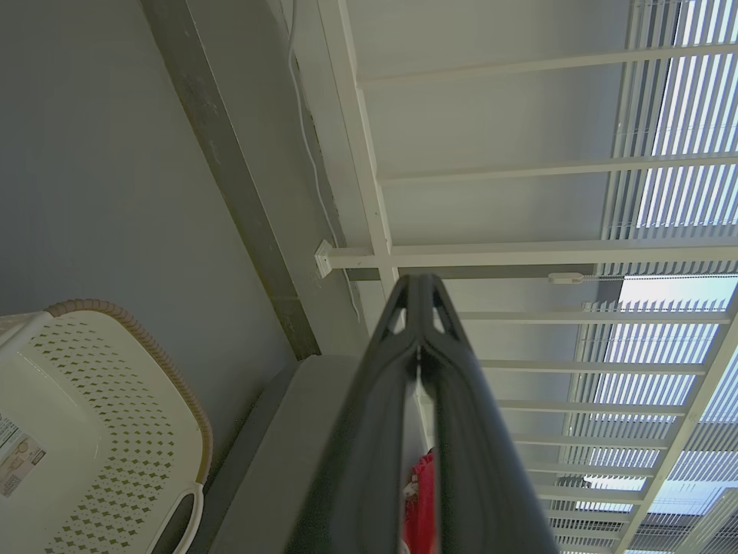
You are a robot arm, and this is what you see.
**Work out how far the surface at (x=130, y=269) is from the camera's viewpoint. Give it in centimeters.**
About 55.0 centimeters.

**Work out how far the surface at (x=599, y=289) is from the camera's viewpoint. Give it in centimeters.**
About 94.9 centimeters.

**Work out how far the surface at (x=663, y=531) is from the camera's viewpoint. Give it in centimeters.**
About 165.2 centimeters.

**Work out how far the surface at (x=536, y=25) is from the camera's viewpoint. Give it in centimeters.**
About 73.8 centimeters.

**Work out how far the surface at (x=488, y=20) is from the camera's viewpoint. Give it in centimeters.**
About 75.7 centimeters.

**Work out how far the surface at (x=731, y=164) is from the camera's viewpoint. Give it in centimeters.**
About 70.3 centimeters.

